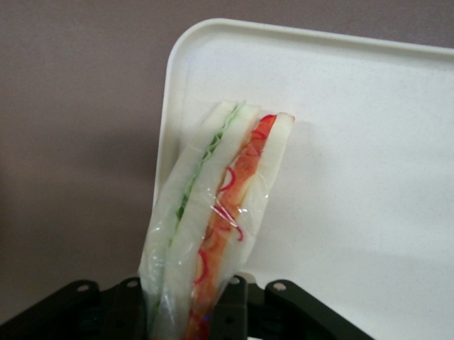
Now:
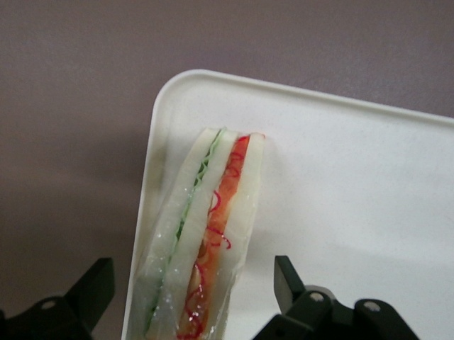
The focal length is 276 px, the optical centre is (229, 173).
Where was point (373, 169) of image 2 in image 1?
[415, 124]
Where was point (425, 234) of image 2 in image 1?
out of view
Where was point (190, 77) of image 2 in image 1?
[205, 29]
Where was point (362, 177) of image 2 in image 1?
[401, 134]
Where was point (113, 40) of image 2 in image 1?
out of view
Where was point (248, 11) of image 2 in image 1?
out of view
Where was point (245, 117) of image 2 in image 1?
[268, 72]
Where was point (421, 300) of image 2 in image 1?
out of view
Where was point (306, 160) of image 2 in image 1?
[337, 117]
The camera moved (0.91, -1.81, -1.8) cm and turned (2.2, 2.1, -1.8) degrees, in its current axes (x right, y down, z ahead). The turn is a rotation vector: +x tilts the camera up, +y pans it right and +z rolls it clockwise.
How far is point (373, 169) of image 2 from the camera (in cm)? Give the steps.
In image 1: (415, 124)
Lens distortion: small
With the camera's turn undone = (415, 124) rotated by (-2.2, -2.1, 1.8) degrees = (401, 141)
Parallax in x = 401 - 373 = 28 px
Pixels from centre = 401 - 229 = 172 px
Depth = (focal length · move right - pixels from centre · move ahead) / parallax = (276 · 0.91 - 172 · (-1.8)) / 28 = (251.16 - (-309.6)) / 28 = 560.76 / 28 = 20.0 cm
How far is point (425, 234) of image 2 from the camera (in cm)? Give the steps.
In image 1: out of view, so can't triangulate
Depth ≈ 20.3 cm
